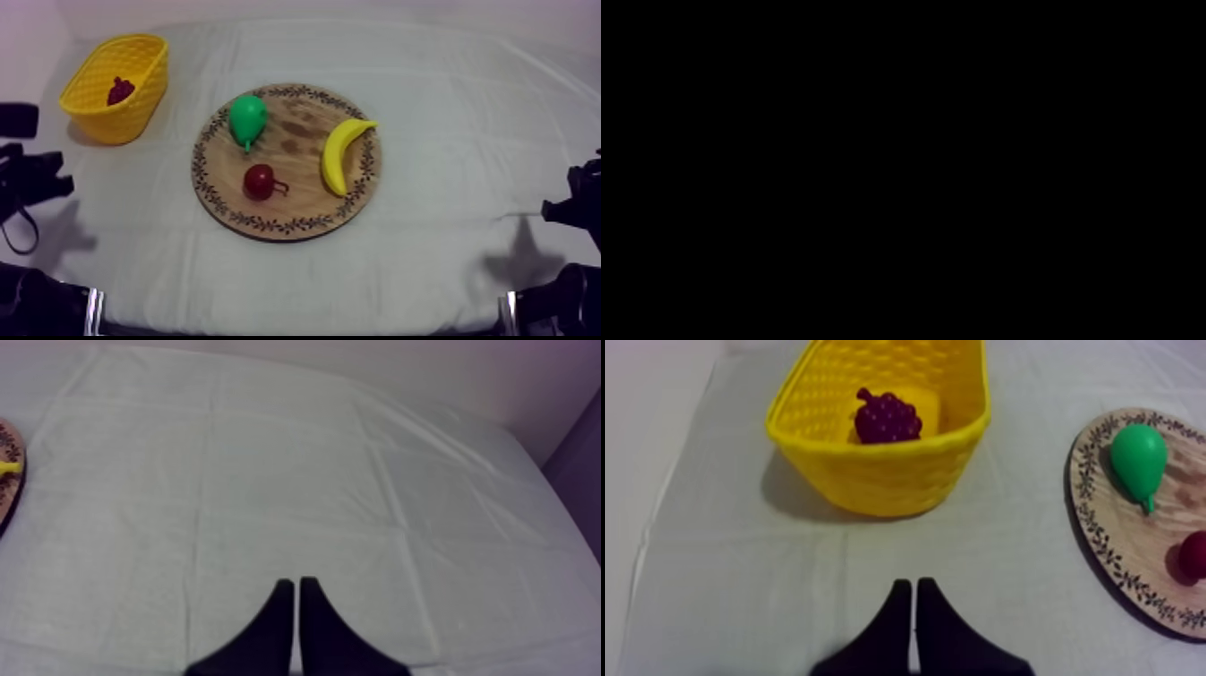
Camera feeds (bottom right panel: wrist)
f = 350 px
The distance between the lens and the small red fruit at pixel column 1192, row 555 is 0.252m.
The camera's distance to the yellow basket at pixel column 881, row 474 comes out to 0.270m.
Comparing how far the point at column 1098, row 382 and the round wooden board at pixel column 1106, row 550 are from the camera, the farther is the point at column 1098, row 382.
The segment joining the small red fruit at pixel column 1192, row 555 and the round wooden board at pixel column 1106, row 550 has a length of 0.099m.
From the viewpoint, the point at column 674, row 557 is farther than the point at column 1042, row 649 by approximately 0.080m.
In this image, the depth of the green pear at pixel column 1139, row 460 is roughly 0.301m.
The camera's distance to the point at column 863, row 571 comes out to 0.317m.
In this image, the depth of the point at column 877, row 484 is roughly 0.285m.
